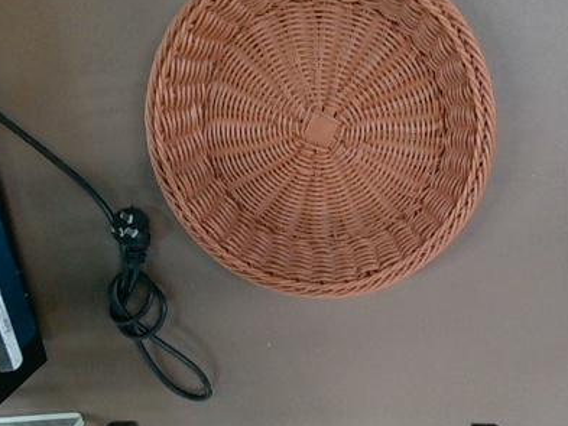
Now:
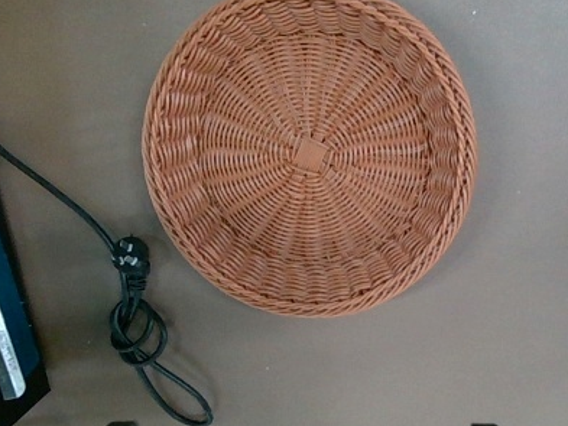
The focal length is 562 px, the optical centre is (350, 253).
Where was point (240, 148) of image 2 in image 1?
[248, 119]
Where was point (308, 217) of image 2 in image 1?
[316, 194]
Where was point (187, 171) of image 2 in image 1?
[191, 141]
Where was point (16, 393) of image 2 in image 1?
[13, 365]
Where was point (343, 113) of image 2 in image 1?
[356, 87]
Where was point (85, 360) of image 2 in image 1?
[83, 331]
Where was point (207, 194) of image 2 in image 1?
[211, 166]
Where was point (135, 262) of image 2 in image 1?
[135, 234]
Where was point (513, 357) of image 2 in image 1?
[518, 342]
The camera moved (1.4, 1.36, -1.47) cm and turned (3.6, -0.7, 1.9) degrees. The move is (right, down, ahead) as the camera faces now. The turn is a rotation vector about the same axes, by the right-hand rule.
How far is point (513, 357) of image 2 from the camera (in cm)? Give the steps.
Same point in image 1: (518, 342)
Lens distortion: small
Without the rotation = (518, 342) rotated by (-3.6, 0.7, -1.9) degrees = (531, 373)
Disparity in x = 531 − 513 = 18 px
Pixels from centre = 531 − 350 = 181 px
Depth = (focal length × move right − pixels from centre × move ahead) / disparity = (562 × 1.4 − 181 × (-1.47)) / 18 = (786.8 − (-266.07)) / 18 = 1052.87 / 18 = 58.5 cm
